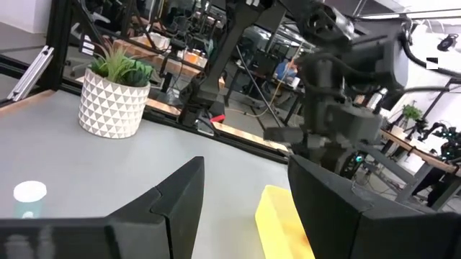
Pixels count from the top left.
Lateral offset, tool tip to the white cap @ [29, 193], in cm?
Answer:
22.2 cm to the left
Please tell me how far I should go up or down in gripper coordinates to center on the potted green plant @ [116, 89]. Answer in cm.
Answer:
3.4 cm down
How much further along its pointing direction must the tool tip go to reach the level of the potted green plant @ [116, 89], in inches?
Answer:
approximately 14.0 in
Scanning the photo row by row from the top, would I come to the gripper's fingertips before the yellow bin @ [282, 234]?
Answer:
yes
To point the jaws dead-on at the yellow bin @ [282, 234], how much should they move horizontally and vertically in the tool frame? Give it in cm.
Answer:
6.8 cm to the right; 21.1 cm down
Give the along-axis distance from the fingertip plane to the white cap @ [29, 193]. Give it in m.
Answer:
approximately 0.110 m
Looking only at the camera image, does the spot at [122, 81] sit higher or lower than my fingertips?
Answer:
higher
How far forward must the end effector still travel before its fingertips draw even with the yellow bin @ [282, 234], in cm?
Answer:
approximately 16.9 cm
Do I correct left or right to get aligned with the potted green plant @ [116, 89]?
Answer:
left
